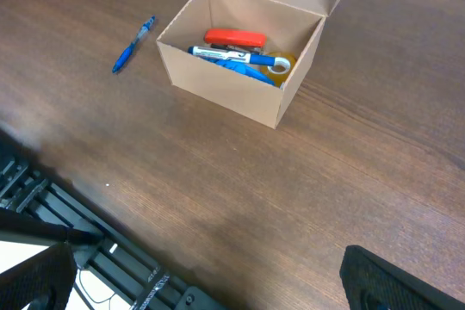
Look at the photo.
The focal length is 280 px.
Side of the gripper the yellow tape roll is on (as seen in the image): right
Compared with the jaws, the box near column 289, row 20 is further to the right in the image.
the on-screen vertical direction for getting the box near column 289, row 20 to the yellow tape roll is down
